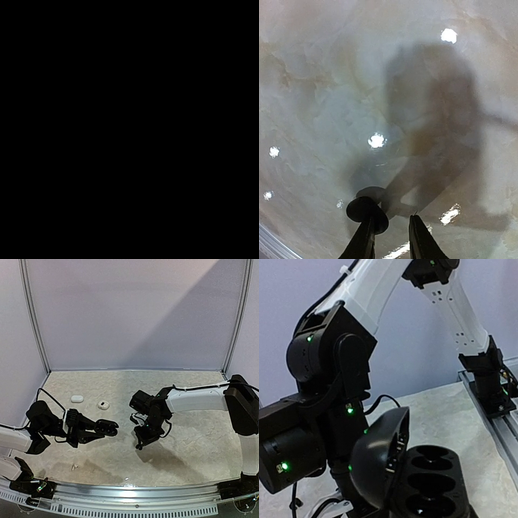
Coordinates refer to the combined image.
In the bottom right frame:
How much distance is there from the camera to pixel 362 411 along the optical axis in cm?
25.2

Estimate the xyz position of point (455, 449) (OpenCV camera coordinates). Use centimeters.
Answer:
(12.3, 11.5, 45.7)

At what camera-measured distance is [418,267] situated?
36.5 cm

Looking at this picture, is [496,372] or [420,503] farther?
[496,372]

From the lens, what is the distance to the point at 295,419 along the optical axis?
0.210m

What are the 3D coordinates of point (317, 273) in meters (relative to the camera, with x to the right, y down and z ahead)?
(-0.225, -0.347, 0.715)

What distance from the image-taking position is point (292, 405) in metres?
0.208

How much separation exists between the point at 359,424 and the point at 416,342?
0.564m

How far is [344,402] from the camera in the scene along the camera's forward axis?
235 millimetres

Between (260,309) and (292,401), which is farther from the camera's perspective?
(260,309)

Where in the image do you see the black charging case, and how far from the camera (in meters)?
(429, 501), 0.073 meters

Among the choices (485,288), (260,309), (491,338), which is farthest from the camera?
(260,309)

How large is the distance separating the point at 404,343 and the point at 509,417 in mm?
404

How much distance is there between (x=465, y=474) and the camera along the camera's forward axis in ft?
1.279

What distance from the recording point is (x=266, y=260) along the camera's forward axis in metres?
0.709

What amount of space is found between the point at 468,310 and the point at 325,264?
0.491 metres

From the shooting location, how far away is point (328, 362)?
0.718 ft

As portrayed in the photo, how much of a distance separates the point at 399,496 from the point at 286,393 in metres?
0.886
